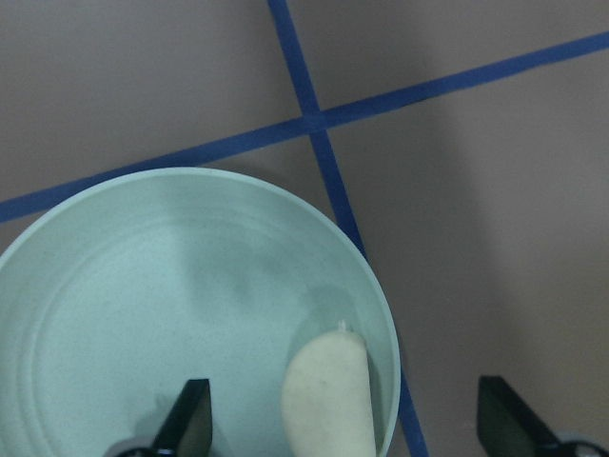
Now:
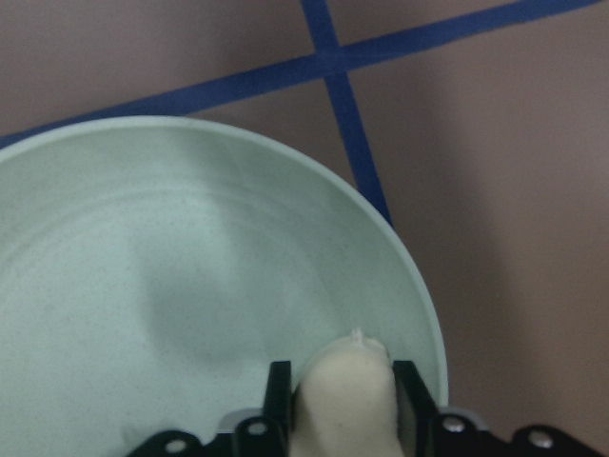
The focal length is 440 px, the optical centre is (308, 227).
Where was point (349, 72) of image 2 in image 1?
[328, 130]
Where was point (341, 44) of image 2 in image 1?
[321, 109]
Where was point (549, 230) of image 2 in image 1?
[489, 249]
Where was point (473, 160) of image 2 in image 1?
[425, 194]
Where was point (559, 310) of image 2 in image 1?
[500, 313]
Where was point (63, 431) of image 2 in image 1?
[113, 396]
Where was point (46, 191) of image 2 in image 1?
[108, 219]
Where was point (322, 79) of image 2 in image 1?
[307, 135]
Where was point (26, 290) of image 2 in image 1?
[90, 290]
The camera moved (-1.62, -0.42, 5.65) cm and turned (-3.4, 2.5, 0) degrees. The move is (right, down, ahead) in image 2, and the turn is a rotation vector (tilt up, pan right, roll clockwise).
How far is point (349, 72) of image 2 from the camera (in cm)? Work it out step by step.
In image 1: (328, 130)
Lens distortion: small
With the camera's turn undone = (328, 130) rotated by (3.4, -2.5, 0) degrees = (309, 102)
Shift in x = 309 - 349 = -40 px
Pixels from centre = 309 - 308 = 1 px
Depth = (focal length * move right - pixels from centre * move ahead) / shift = (440 * (-1.62) - 1 * 5.65) / (-40) = (-712.8 - 5.65) / (-40) = -718.45 / (-40) = 18.0 cm
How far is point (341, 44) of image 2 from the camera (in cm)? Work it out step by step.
In image 1: (321, 109)
Lens distortion: small
With the camera's turn undone = (321, 109) rotated by (3.4, -2.5, 0) degrees = (302, 81)
Shift in x = 302 - 341 = -39 px
Pixels from centre = 302 - 308 = -6 px
Depth = (focal length * move right - pixels from centre * move ahead) / shift = (440 * (-1.62) - (-6) * 5.65) / (-39) = (-712.8 - (-33.9)) / (-39) = -678.9 / (-39) = 17.4 cm
